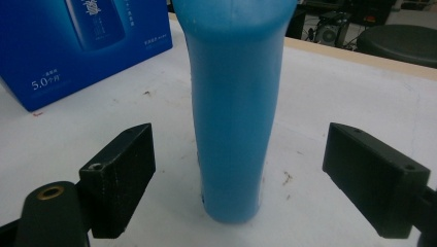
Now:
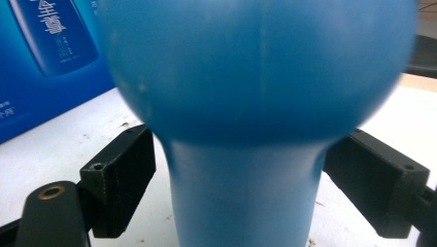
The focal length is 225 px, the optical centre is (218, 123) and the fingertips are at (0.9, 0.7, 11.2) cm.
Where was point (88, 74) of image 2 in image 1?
[116, 50]
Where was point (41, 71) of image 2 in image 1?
[81, 46]
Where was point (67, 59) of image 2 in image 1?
[101, 37]
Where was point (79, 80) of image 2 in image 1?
[110, 55]
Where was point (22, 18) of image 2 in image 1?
[69, 1]
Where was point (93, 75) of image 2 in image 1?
[120, 52]
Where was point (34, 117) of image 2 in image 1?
[75, 83]
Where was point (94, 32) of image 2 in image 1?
[122, 14]
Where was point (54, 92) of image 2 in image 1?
[90, 64]
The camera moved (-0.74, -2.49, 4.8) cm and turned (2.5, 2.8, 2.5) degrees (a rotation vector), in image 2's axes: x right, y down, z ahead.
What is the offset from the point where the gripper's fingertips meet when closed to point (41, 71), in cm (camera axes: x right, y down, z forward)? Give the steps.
Same point in image 1: (81, 46)
Lens distortion: small
Corrected for the turn = (81, 46) rotated by (-2.5, -2.8, -2.5) degrees = (64, 61)
Shift in x = 64 - 41 = 23 px
Pixels from centre = 64 - 218 = -154 px
Depth = (focal length * move right - pixels from centre * move ahead) / shift = (225 * (-0.74) - (-154) * 4.8) / 23 = (-166.5 - (-739.2)) / 23 = 572.7 / 23 = 24.9 cm
Right of the camera ≈ -19.8 cm
Down from the camera ≈ -5.8 cm
From the fingertips = (right, down, depth) - fingertips = (-19.8, -5.8, 24.9) - (0.9, 0.7, 11.2) = (-20.7, -6.5, 13.7) cm
Between the fingers? no
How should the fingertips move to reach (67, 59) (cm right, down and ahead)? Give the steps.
Same point in image 1: (101, 37)
Lens distortion: small
Corrected for the turn = (101, 37) rotated by (-2.5, -2.8, -2.5) degrees = (85, 51)
Shift in x = 85 - 67 = 18 px
Pixels from centre = 85 - 218 = -133 px
Depth = (focal length * move right - pixels from centre * move ahead) / shift = (225 * (-0.74) - (-133) * 4.8) / 18 = (-166.5 - (-638.4)) / 18 = 471.9 / 18 = 26.2 cm
Right of the camera ≈ -17.8 cm
Down from the camera ≈ -7.6 cm
From the fingertips = (right, down, depth) - fingertips = (-17.8, -7.6, 26.2) - (0.9, 0.7, 11.2) = (-18.7, -8.3, 15.0) cm
Between the fingers? no
